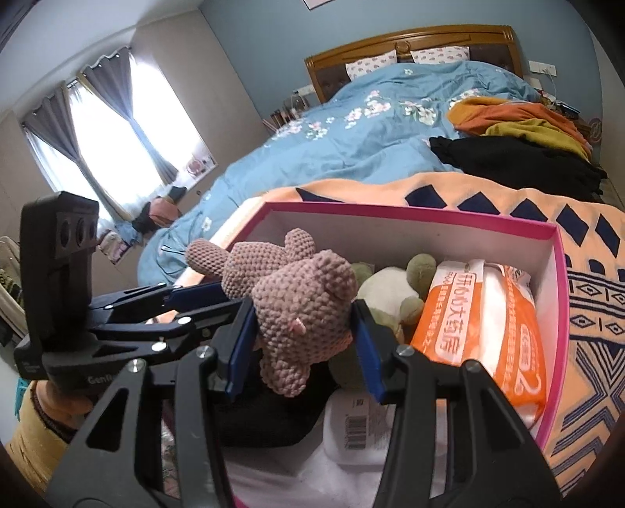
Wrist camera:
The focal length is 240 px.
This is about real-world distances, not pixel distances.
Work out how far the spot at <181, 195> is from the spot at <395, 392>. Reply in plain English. My estimate is 2.42 m.
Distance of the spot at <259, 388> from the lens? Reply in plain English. Estimated at 0.19 m.
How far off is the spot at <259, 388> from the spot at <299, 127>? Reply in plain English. About 1.39 m, straight-line.
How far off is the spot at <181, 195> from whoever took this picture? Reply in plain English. Roughly 2.10 m.
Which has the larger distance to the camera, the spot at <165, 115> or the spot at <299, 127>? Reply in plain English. The farther one is the spot at <165, 115>.
